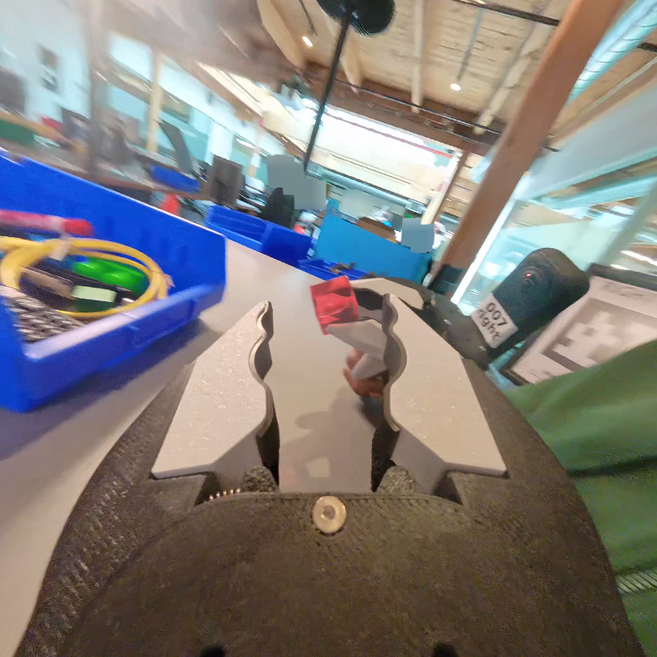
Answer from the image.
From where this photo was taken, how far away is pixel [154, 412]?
about 0.07 m
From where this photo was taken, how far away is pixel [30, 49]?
about 3.96 m
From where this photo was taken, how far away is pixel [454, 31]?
about 3.41 m
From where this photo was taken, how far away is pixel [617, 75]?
about 3.12 m
